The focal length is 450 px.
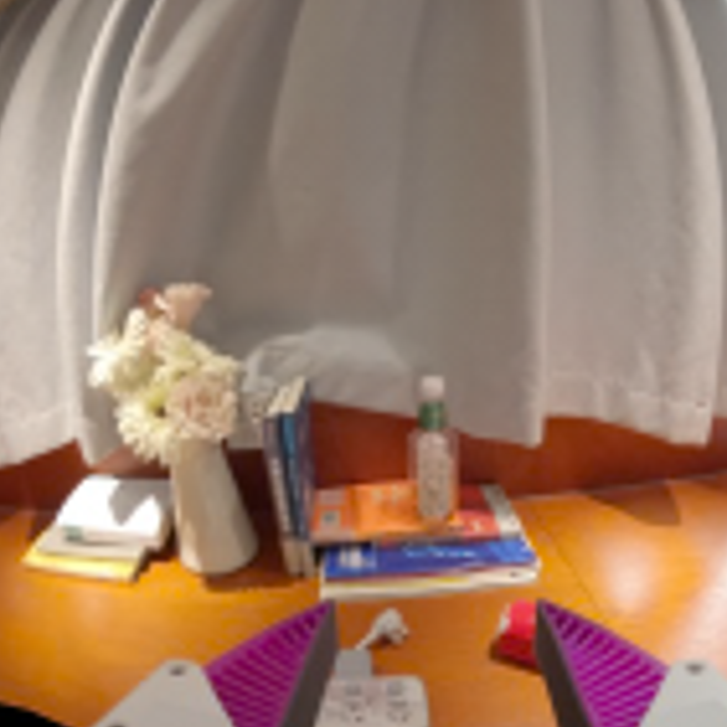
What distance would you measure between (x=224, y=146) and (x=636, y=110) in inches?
24.83

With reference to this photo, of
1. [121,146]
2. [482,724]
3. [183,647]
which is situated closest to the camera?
[482,724]

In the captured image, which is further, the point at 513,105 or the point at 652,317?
the point at 652,317

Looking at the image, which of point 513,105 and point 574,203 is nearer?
point 513,105

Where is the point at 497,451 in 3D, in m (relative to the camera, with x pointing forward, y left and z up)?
(0.715, -0.221, -0.143)

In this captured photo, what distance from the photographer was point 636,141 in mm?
542

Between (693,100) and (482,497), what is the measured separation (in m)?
0.726

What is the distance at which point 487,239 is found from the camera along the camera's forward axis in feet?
1.850

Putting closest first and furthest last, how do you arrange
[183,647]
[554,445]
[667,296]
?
[183,647], [667,296], [554,445]

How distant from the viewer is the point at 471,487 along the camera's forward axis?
70.2 centimetres

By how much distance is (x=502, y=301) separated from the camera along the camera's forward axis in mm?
558

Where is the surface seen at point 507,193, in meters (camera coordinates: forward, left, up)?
(0.529, -0.175, 0.224)

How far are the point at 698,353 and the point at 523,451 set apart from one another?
336 mm

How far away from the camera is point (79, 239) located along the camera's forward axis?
0.510m

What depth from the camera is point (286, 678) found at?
92 millimetres

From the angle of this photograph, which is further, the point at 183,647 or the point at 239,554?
the point at 239,554

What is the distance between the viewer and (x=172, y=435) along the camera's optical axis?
1.563ft

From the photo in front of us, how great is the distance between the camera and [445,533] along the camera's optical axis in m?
0.581

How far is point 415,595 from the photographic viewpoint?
0.515m

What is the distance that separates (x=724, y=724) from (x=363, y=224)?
0.670 m

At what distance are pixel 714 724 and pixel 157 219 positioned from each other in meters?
0.694

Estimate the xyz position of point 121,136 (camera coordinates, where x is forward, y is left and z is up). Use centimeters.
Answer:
(46.8, 32.9, 31.0)

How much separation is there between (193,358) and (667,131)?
742 millimetres
